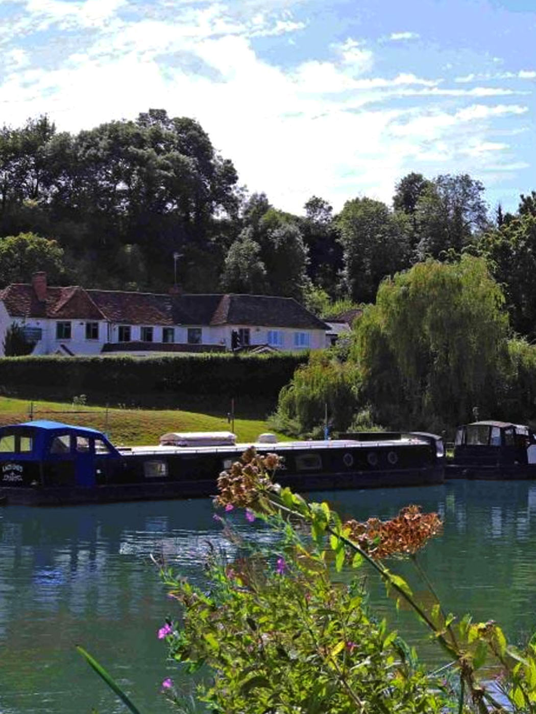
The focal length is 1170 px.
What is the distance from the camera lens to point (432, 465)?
51.2m

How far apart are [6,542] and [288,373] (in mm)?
40914

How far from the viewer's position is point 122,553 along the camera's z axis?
102 ft

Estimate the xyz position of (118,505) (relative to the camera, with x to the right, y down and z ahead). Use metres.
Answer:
(-5.46, 5.43, 42.59)

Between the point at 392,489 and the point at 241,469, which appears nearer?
the point at 241,469

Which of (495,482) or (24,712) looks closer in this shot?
(24,712)

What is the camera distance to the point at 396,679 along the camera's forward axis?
17.9ft

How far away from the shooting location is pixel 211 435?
50.2m

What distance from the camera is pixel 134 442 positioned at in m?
57.1

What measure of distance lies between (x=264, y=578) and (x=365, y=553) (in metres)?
1.17

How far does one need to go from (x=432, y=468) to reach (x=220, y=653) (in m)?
46.3

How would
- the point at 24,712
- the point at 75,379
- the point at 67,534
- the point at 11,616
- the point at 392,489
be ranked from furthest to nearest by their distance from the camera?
the point at 75,379, the point at 392,489, the point at 67,534, the point at 11,616, the point at 24,712

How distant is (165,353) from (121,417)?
1940 centimetres

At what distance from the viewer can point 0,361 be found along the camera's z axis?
70250 mm

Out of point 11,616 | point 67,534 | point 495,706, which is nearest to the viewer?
point 495,706

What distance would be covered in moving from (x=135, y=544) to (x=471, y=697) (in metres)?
27.5

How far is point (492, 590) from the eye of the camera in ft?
81.6

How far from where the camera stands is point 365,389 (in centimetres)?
5850

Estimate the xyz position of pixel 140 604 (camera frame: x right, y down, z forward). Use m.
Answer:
(-2.54, 4.93, 23.30)

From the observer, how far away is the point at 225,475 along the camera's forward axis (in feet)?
18.0

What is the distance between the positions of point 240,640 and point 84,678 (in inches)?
478

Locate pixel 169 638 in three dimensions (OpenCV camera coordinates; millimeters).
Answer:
(-492, 1410, 5848)

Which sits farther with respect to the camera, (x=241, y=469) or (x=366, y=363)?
(x=366, y=363)
